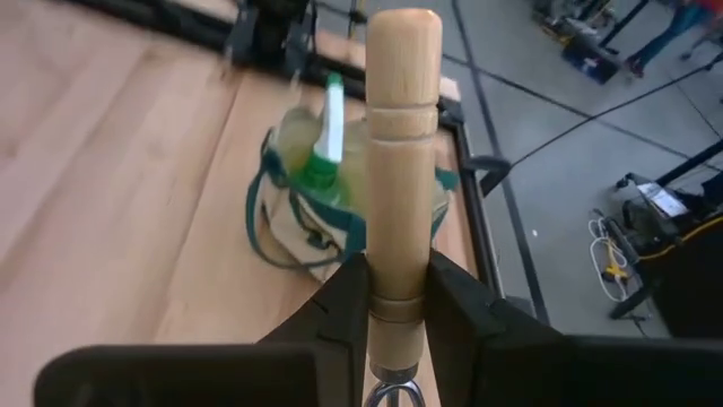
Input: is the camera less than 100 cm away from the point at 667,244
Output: no
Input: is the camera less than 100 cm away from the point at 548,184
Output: no
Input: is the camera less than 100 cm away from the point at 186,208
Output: yes
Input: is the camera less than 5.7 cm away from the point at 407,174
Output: no
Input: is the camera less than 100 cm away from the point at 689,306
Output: no
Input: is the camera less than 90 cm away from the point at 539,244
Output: no
